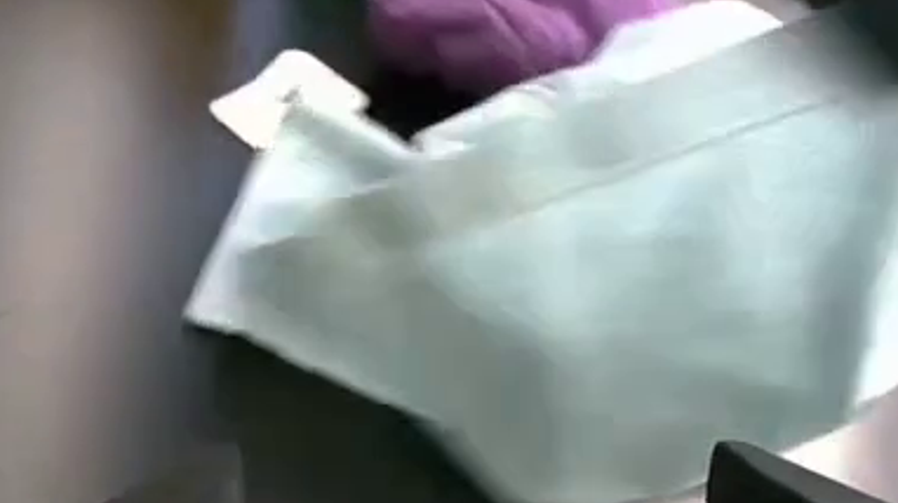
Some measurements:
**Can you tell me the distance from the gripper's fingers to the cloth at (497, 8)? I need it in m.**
0.234

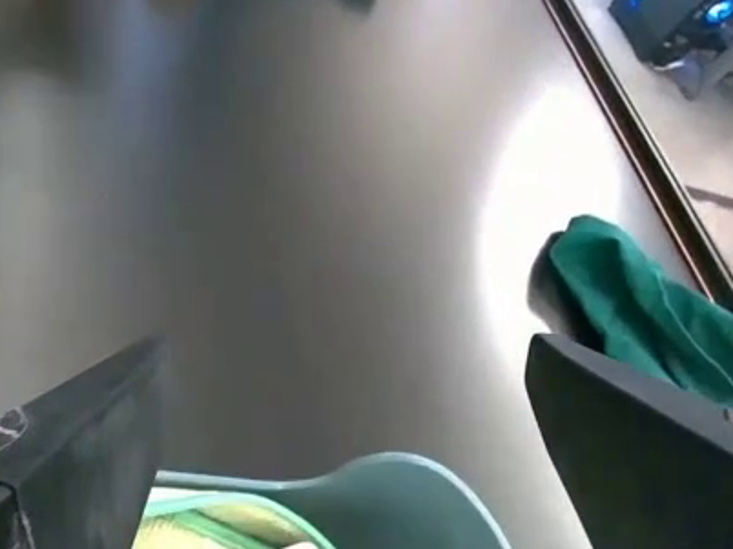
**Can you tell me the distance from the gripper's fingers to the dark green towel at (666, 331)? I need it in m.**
0.415

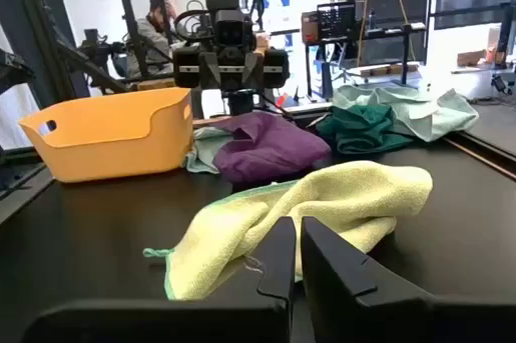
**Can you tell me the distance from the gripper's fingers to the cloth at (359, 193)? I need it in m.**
0.230

